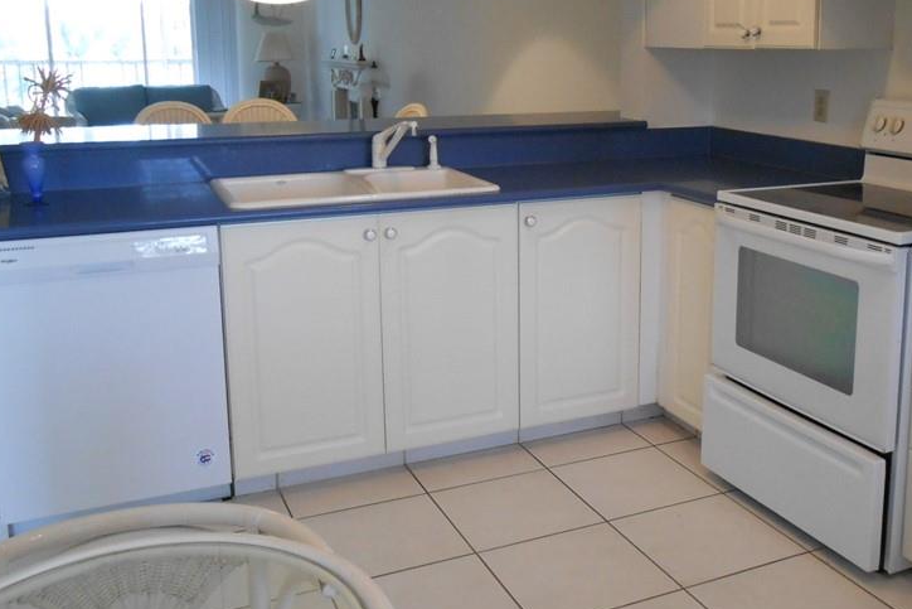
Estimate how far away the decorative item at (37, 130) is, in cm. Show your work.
Opposite edges: (57, 70), (30, 198)
Real span ≈ 38.9 cm
Apparent span = √((57 - 30)² + (198 - 70)²) = 131 px
Focal length ≈ 970 px
Distance = focal length × real span / apparent span = 970 × 38.9 / 131 = 288.0 cm
